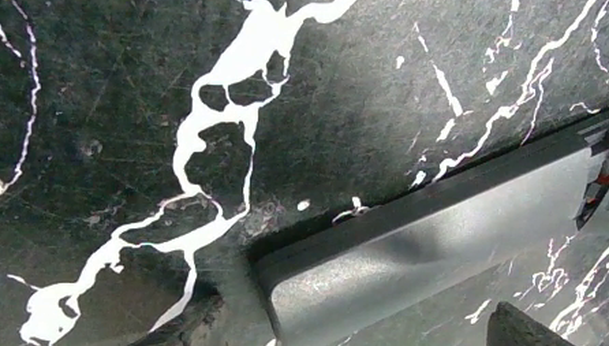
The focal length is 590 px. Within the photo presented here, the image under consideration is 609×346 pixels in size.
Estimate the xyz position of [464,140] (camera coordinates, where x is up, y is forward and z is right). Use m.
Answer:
(0.008, 0.144, 0.040)

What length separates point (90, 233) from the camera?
0.380ft

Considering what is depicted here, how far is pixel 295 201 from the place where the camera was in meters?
0.134

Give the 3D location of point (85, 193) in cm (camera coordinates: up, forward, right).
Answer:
(-0.4, 10.9, -3.8)

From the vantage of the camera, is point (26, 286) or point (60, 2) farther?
point (26, 286)

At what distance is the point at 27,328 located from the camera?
0.415ft

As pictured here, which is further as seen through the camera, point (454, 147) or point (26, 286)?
point (454, 147)

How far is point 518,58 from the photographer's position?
131mm

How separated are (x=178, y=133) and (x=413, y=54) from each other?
0.047 meters

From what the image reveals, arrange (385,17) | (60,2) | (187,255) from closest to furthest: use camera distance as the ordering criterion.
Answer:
(60,2)
(385,17)
(187,255)

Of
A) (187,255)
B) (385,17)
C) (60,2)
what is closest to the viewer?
(60,2)

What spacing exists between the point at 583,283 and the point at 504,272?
7.7cm

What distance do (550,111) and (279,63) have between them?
0.268 ft

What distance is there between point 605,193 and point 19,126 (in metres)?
0.144

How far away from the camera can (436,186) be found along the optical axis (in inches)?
5.87

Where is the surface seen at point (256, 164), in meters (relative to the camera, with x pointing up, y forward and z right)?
(0.001, 0.121, -0.009)

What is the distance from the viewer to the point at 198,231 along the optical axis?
0.418 ft

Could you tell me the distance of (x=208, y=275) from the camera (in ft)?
0.457

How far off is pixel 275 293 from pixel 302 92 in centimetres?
5.0

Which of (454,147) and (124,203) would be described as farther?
(454,147)

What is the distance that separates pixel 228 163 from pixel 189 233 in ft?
0.064

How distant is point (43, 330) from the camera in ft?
0.424

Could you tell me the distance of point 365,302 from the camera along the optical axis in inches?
6.09
